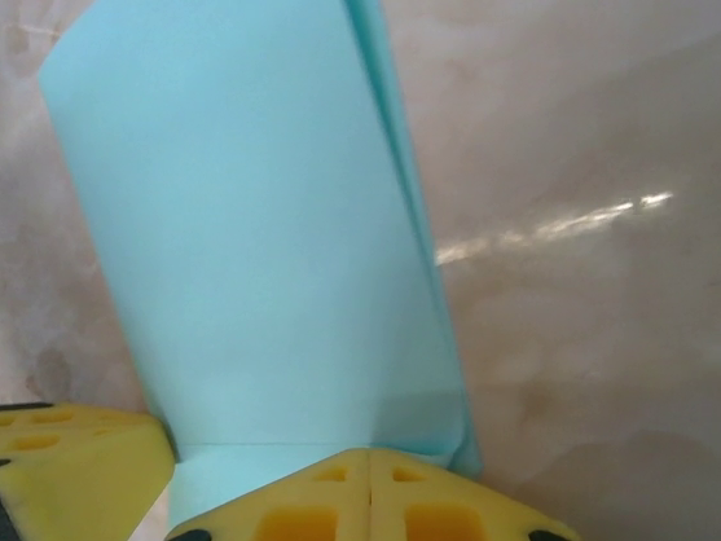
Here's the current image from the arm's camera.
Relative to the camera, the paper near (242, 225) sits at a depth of 10.4 cm.
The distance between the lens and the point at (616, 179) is 6.3 cm.
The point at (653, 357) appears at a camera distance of 6.4 cm.
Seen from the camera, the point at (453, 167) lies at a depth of 7.6 cm.
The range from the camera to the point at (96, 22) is 12.0 cm.
